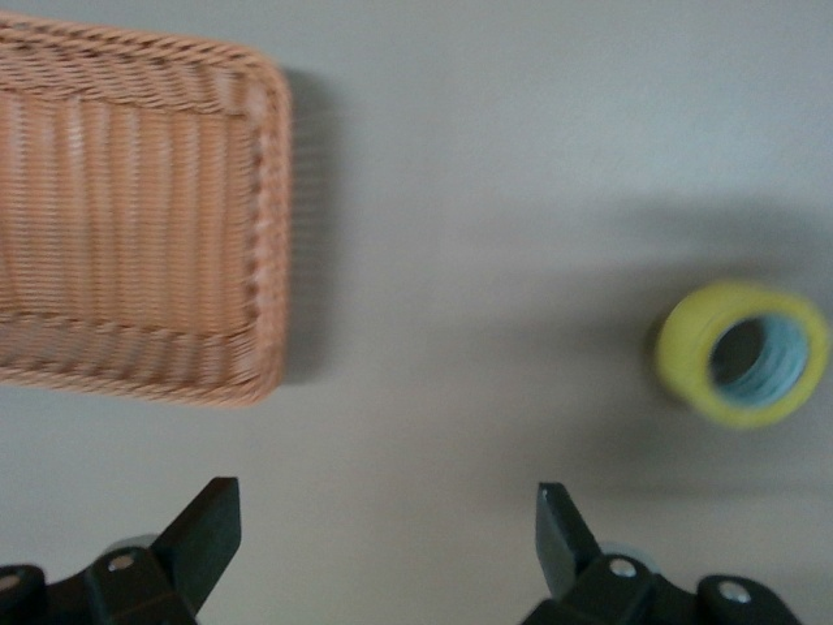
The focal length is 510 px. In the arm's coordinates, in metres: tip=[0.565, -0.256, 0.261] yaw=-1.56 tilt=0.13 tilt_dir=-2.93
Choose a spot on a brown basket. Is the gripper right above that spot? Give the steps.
Brown basket: pixel (146, 139)
Spot straight below the gripper: (399, 324)
Error right in the picture ≈ -0.188 m
Error up in the picture ≈ 0.150 m
Picture right, in the arm's axes = (cos(yaw), sin(yaw)) = (cos(-1.56), sin(-1.56)) = (0.011, -1.000)
Picture up, in the arm's axes = (-sin(yaw), cos(yaw)) = (1.000, 0.011)
Move = error right × picture right + error up × picture up = -0.188 × (0.011, -1.000) + 0.150 × (1.000, 0.011) = (0.148, 0.190) m
New position = tip + move = (0.565, -0.256) + (0.148, 0.190) = (0.713, -0.066) m
Length of the move = √(0.148² + 0.190²) = 0.241 m
Lined up (within 0.02 m)? 0.241 ≥ 0.02, so no
